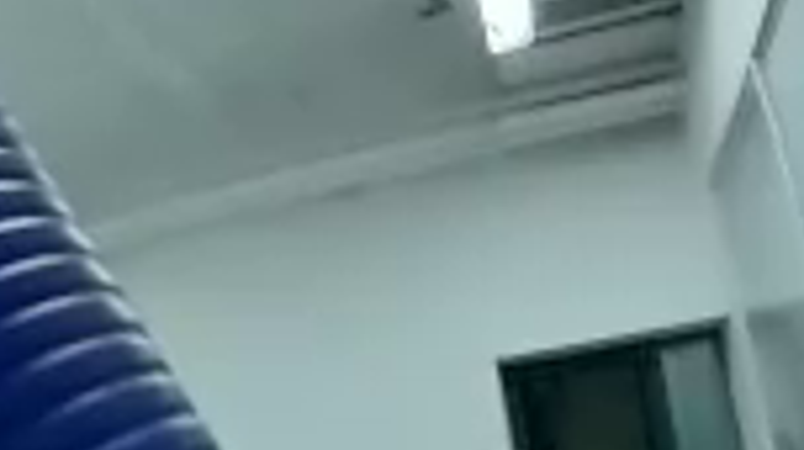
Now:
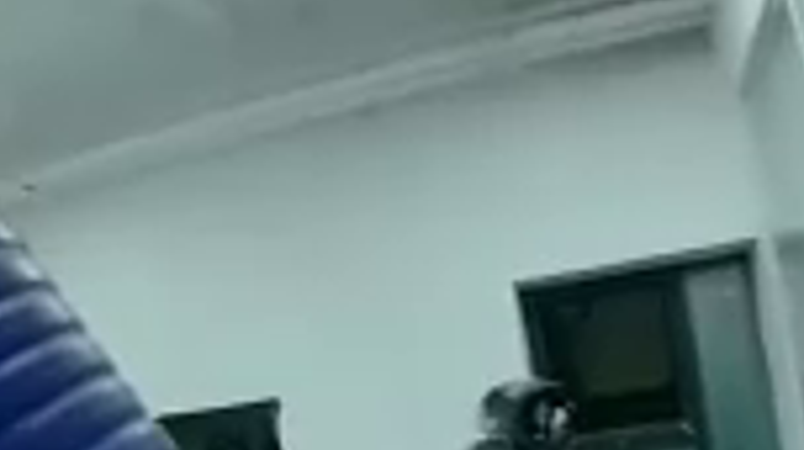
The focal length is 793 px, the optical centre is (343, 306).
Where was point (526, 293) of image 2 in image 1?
[507, 369]
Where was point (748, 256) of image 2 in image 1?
[720, 332]
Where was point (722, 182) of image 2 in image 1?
[693, 262]
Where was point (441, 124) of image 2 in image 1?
[426, 205]
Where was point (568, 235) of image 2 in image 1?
[546, 313]
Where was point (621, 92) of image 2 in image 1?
[599, 175]
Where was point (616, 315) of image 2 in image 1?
[592, 389]
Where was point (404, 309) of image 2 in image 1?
[391, 383]
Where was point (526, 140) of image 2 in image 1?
[508, 221]
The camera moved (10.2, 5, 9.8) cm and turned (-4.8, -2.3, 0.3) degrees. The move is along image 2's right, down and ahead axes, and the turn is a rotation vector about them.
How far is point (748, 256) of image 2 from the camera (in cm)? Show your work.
Match in image 1: (720, 332)
Lens distortion: too large to triangulate
Depth ≈ 388.8 cm
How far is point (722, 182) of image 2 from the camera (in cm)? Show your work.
Match in image 1: (693, 262)
Lens distortion: too large to triangulate
Depth ≈ 382.6 cm
